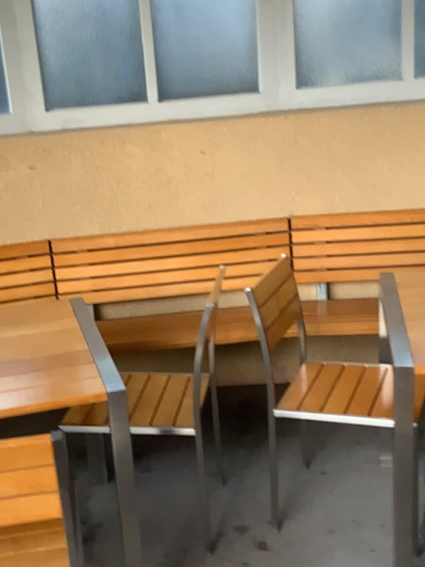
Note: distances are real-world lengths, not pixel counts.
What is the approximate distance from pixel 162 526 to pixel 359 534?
0.66 metres

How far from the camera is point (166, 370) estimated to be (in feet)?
11.8

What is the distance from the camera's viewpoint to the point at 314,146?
11.8ft

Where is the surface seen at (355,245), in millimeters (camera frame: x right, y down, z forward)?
(640, -169, 3641)

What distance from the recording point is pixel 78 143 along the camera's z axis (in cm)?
352

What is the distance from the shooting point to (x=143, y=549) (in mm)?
2596

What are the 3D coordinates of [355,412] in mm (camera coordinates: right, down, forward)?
(448, 404, 2543)

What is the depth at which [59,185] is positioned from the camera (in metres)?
3.55

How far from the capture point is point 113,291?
359 centimetres

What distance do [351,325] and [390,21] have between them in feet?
4.41

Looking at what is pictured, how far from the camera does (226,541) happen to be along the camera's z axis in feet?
8.64

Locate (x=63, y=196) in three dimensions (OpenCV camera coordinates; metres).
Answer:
(-0.66, -0.39, 3.56)

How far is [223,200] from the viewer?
12.0 ft

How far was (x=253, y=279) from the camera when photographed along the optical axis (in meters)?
3.65
